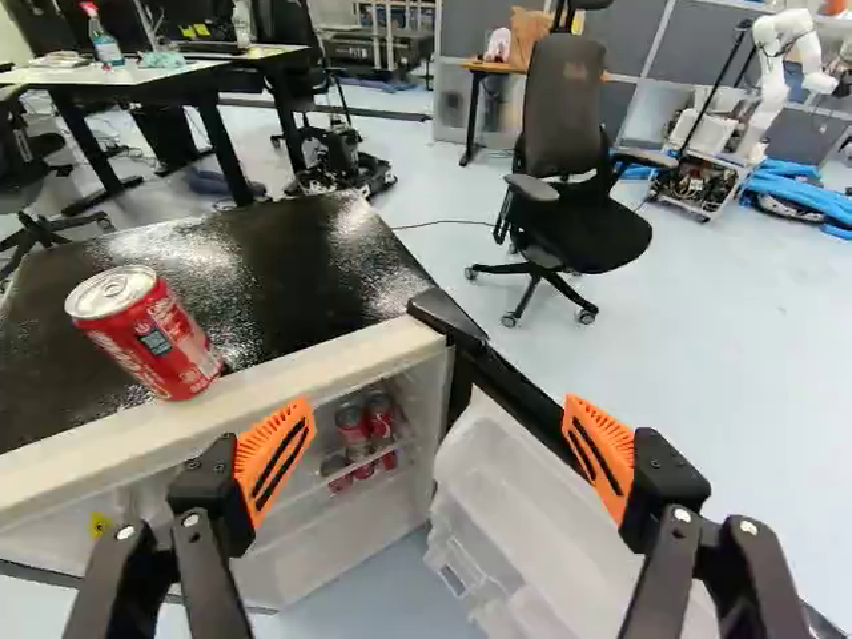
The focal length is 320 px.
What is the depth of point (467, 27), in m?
2.520
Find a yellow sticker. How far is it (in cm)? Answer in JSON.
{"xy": [99, 518], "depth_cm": 32.9}
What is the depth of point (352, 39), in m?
4.340
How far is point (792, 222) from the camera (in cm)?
240.6
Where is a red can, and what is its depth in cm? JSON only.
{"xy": [125, 306], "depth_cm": 20.4}
